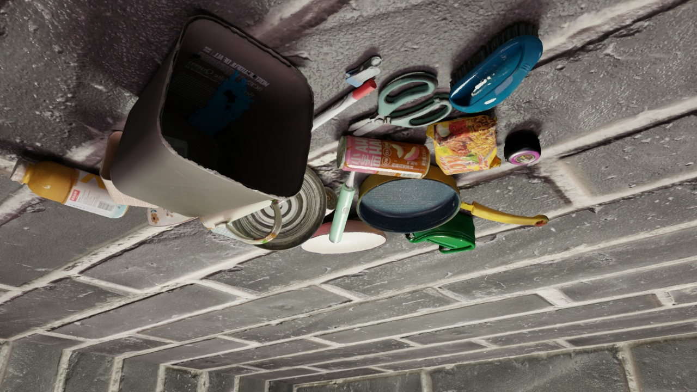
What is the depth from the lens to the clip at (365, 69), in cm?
67.5
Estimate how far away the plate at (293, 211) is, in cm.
91.4
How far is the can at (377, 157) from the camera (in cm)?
82.3
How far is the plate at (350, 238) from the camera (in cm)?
110.4
